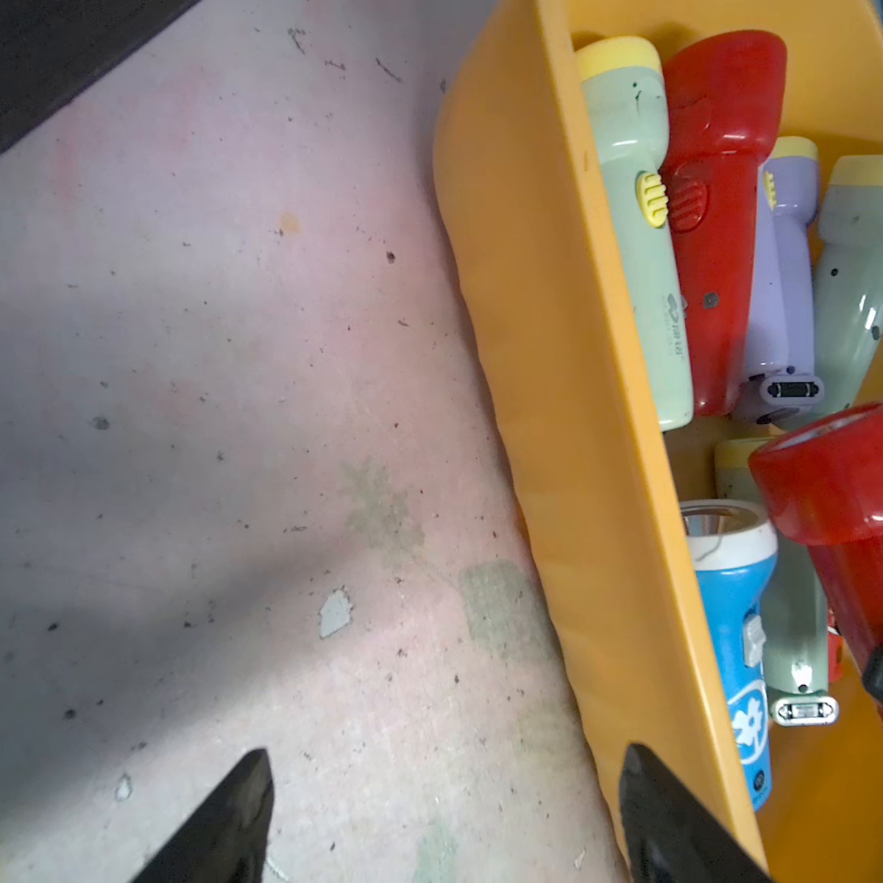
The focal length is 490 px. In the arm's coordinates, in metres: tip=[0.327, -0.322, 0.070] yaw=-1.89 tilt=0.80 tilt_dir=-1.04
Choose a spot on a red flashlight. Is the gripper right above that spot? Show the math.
Red flashlight: pixel (724, 81)
Spot straight below the gripper: (335, 680)
Gap right in the picture ≈ 0.119 m
Gap up in the picture ≈ 0.190 m
Picture right, in the arm's axes = (cos(yaw), sin(yaw)) = (cos(-1.89), sin(-1.89)) = (-0.314, -0.949)
Picture up, in the arm's axes = (-sin(yaw), cos(yaw)) = (0.949, -0.314)
Move = gap right × picture right + gap up × picture up = 0.119 × (-0.314, -0.949) + 0.190 × (0.949, -0.314) = (0.143, -0.173) m
Target = tip + move = (0.327, -0.322) + (0.143, -0.173) = (0.470, -0.495) m
Length of the move = √(0.143² + (-0.173)²) = 0.224 m
Lined up (within 0.02 m)? 0.224 ≥ 0.02, so no
